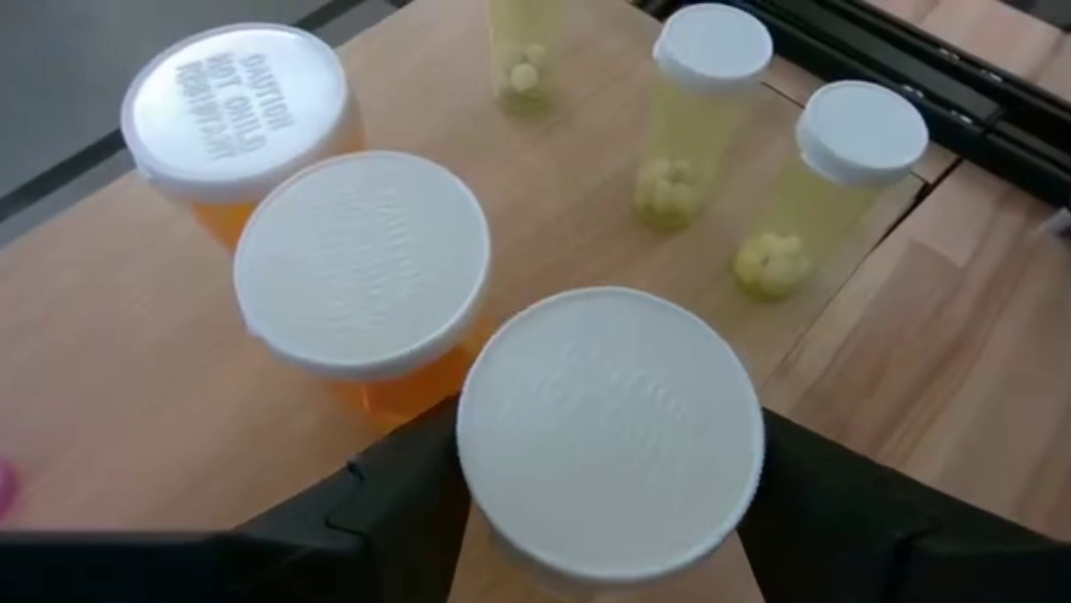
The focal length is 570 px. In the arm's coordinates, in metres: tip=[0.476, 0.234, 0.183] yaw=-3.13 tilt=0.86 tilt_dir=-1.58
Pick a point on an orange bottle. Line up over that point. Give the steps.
Orange bottle: at (608, 434)
Spot straight below the gripper: (608, 423)
Gap right in the image: about -0.003 m
Gap up in the image: about -0.010 m
Image right, in the arm's axes = (cos(yaw), sin(yaw)) = (cos(-3.13), sin(-3.13)) = (-1.000, -0.012)
Image up, in the arm's axes = (-sin(yaw), cos(yaw)) = (0.012, -1.000)
Move = gap right * image right + gap up * image up = -0.003 * (-1.000, -0.012) + (-0.010) * (0.012, -1.000) = (0.003, 0.010) m
New position = tip + move = (0.476, 0.234) + (0.003, 0.010) = (0.479, 0.244) m
Distance to move = sqrt(0.003^2 + 0.010^2) = 0.010 m
Already lined up (within 0.02 m)? 0.010 < 0.02, so yes
